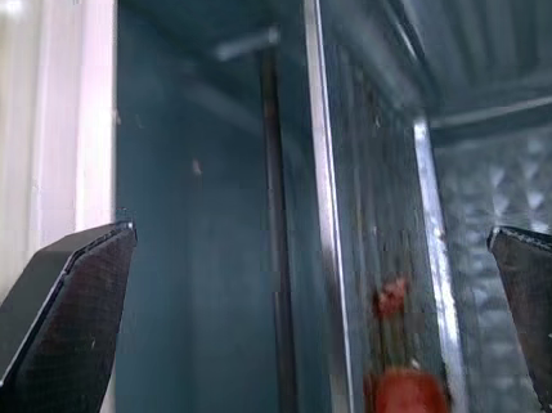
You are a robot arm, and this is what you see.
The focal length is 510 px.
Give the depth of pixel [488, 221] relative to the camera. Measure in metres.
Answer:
About 0.293 metres.
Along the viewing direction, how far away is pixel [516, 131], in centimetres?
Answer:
About 28.9 centimetres.
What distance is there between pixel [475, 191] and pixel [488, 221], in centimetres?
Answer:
About 1.9 centimetres.
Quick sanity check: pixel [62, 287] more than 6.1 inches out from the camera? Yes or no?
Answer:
No.
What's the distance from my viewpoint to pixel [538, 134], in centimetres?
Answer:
About 28.5 centimetres.
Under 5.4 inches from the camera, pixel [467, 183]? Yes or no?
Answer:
No.
